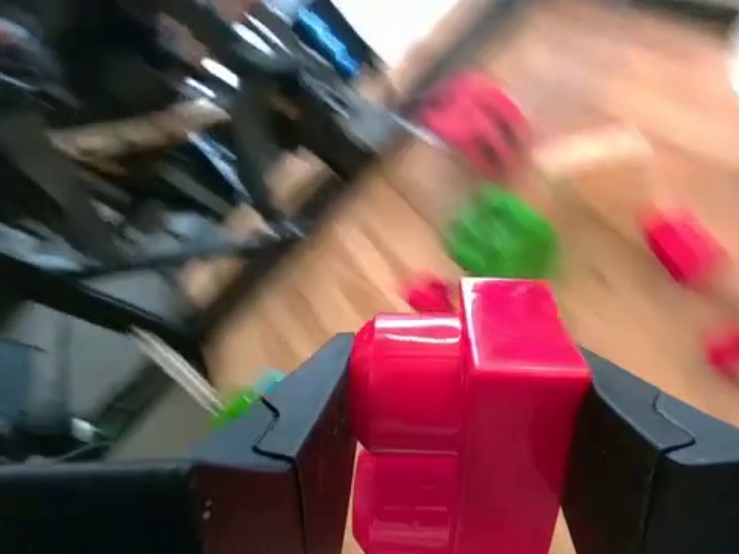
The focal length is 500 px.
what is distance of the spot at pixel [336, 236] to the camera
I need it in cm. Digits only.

71.3

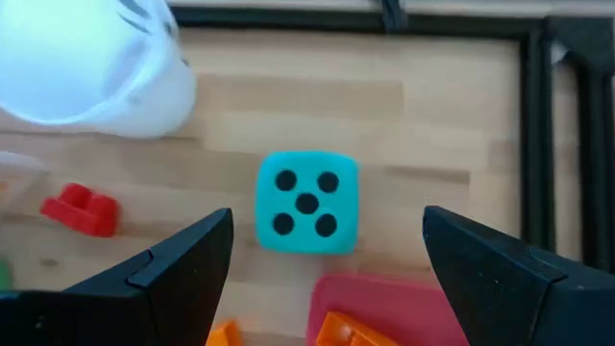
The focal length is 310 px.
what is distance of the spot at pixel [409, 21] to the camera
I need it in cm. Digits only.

32.2

